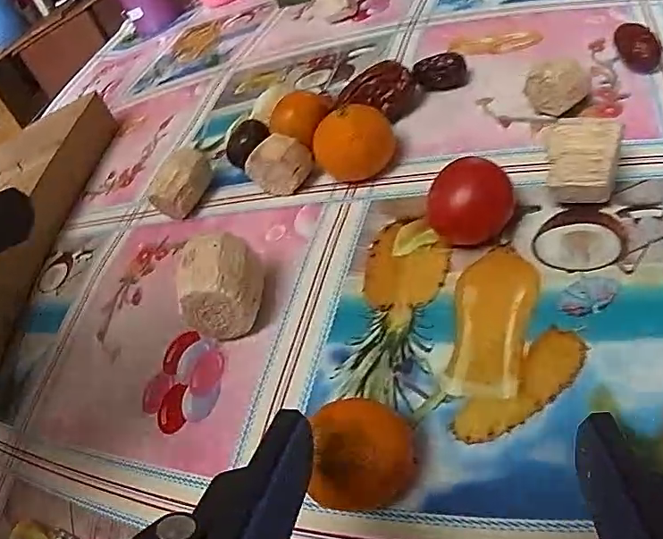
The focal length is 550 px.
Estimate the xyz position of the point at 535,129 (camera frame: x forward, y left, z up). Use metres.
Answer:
(0.222, -0.087, 0.062)

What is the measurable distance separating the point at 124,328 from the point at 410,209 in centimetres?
14.3

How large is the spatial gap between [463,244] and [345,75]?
6.51 inches

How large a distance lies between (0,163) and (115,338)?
0.326 meters

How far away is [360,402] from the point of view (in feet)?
0.477

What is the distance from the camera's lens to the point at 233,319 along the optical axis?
0.673 ft

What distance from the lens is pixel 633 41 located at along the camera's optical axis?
8.37 inches

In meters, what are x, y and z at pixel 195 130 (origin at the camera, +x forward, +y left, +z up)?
(0.352, 0.093, 0.091)

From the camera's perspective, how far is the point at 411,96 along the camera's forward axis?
0.259 meters

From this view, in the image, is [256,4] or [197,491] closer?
[197,491]

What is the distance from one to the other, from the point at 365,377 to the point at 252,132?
155 mm

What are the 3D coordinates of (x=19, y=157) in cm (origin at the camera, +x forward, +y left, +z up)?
(44.0, 29.3, 10.0)

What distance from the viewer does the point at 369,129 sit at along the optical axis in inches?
8.92

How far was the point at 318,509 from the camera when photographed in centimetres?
15.0

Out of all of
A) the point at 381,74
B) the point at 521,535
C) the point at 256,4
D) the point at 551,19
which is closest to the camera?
the point at 521,535

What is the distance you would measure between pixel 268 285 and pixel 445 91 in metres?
0.134

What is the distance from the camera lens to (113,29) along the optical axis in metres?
1.493

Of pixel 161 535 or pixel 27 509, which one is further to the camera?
pixel 27 509

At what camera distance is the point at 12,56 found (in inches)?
75.23

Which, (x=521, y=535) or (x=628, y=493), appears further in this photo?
(x=521, y=535)

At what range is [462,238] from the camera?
7.25 inches

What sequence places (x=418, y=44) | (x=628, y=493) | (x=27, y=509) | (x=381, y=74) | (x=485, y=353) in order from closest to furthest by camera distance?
(x=628, y=493)
(x=485, y=353)
(x=27, y=509)
(x=381, y=74)
(x=418, y=44)

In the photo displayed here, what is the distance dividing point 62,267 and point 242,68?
0.620 ft
